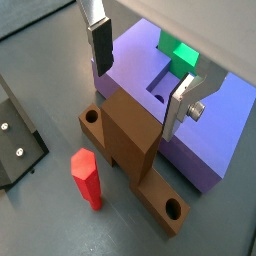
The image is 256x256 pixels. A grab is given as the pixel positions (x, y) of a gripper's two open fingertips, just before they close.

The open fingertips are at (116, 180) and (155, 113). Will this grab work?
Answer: Yes

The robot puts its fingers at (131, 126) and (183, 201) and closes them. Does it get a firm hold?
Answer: No

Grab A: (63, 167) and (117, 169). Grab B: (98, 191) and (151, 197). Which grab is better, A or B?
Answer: A

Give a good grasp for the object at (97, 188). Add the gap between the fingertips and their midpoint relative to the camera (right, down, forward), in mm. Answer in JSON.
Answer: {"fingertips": [[67, 194], [108, 167]], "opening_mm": 45, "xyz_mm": [-37, 40, 158]}

